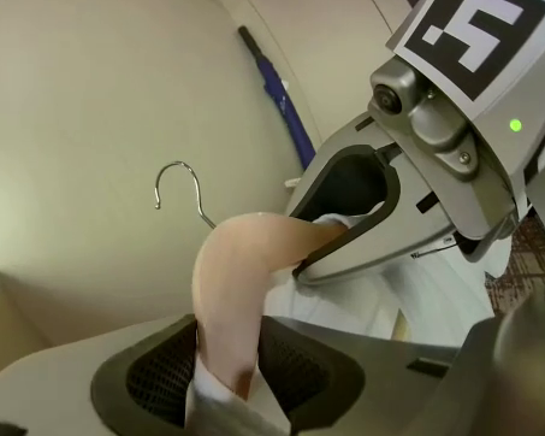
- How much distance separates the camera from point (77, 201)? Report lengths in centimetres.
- 18.2 centimetres
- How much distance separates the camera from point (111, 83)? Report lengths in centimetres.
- 21.5 centimetres
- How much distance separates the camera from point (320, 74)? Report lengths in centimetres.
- 55.3 centimetres
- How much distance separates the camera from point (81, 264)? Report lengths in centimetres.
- 18.0 centimetres
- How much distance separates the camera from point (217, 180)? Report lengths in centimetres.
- 41.1 centimetres
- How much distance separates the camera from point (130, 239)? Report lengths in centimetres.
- 25.1 centimetres
